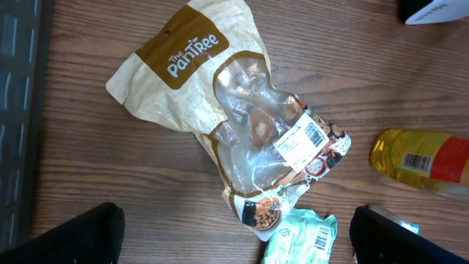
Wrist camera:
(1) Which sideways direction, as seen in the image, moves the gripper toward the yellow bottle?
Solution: right
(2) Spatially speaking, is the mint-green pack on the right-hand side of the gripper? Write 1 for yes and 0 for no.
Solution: 1
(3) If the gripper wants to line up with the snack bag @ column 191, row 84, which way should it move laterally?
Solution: left
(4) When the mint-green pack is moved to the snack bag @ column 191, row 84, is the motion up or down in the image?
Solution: up
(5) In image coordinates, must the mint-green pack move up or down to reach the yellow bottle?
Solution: up
